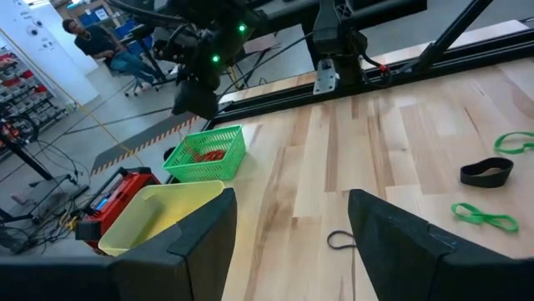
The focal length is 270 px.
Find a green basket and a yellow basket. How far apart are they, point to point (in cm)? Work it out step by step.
Green basket: pixel (223, 139), depth ≈ 58.5 cm
Yellow basket: pixel (162, 204), depth ≈ 49.9 cm
Gap across the image ≈ 15.9 cm
Depth gap = 58.5 - 49.9 = 8.6 cm
Straight-line distance = sqrt(gap across the image^2 + depth gap^2) = sqrt(15.9^2 + 8.6^2) = 18.1 cm
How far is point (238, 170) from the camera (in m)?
0.537
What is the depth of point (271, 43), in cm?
365.4
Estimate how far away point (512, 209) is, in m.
0.293
